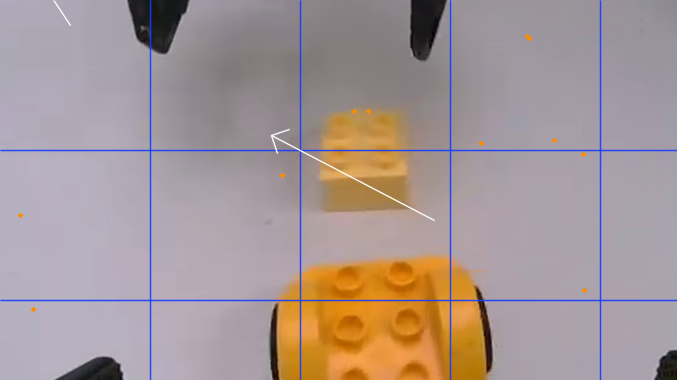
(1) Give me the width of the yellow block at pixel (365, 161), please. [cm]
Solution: 3.3
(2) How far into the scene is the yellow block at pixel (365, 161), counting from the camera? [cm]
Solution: 20.6
